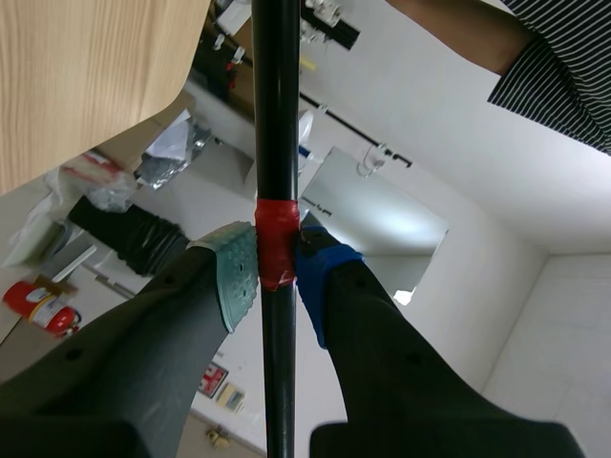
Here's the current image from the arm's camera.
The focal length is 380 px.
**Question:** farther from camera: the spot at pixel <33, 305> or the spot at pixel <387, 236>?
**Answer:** The spot at pixel <387, 236> is further away.

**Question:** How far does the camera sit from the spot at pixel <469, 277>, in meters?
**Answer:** Approximately 2.38m.

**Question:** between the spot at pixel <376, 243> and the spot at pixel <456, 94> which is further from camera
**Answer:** That would be the spot at pixel <376, 243>.

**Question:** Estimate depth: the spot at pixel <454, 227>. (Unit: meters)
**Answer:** About 2.40m.

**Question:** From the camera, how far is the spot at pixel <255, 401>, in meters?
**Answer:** Looks like 2.16m.

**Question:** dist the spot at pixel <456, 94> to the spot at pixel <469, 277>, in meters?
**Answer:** Somewhere around 1.22m.

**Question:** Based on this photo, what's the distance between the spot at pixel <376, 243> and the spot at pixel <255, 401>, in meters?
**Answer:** roughly 1.19m

